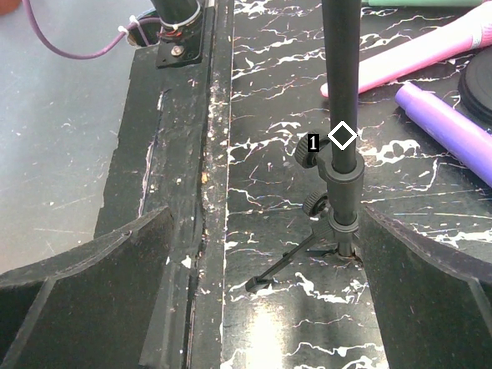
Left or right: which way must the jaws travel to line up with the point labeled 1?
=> Horizontally, the point labeled 1 is offset from the gripper to the right.
